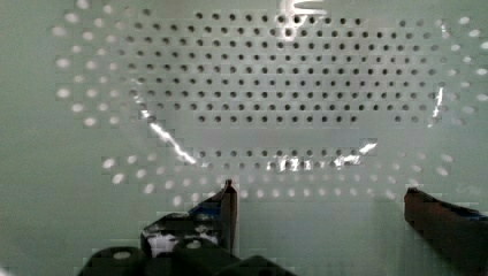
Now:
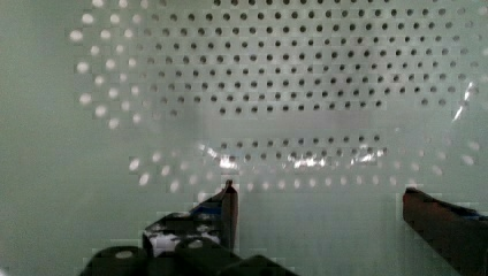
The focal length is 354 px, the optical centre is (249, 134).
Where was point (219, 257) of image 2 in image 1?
on the gripper
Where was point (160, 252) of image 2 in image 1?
on the gripper
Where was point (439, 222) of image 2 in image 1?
on the gripper
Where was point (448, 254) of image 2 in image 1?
on the gripper
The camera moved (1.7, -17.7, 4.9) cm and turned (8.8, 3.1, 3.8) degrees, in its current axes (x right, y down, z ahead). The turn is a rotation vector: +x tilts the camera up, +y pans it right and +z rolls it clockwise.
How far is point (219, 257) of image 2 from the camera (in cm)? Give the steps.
Same point in image 1: it moves with the camera, so can't triangulate
Estimated depth ≈ 9.7 cm
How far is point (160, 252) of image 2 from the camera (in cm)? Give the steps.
Same point in image 1: it moves with the camera, so can't triangulate
Estimated depth ≈ 10.6 cm
